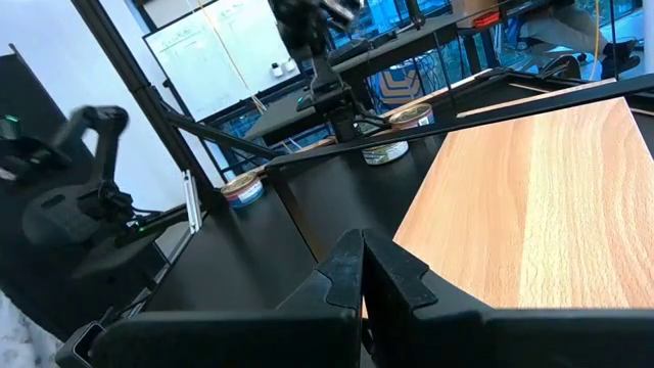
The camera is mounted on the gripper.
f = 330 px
camera proximity the board at pixel (526, 210) vs pixel (302, 291): Pixel (302, 291).
camera proximity pixel (15, 25) vs pixel (147, 149): Pixel (15, 25).
camera proximity pixel (576, 271) vs pixel (271, 187): Pixel (576, 271).
camera proximity pixel (306, 208) vs pixel (590, 230): Pixel (590, 230).
3D distance between the board at pixel (526, 210) and pixel (576, 271): 0.078 metres.
range pixel (271, 187) to pixel (306, 208): 0.202 metres.
range pixel (302, 291) to pixel (590, 230): 0.256 metres.
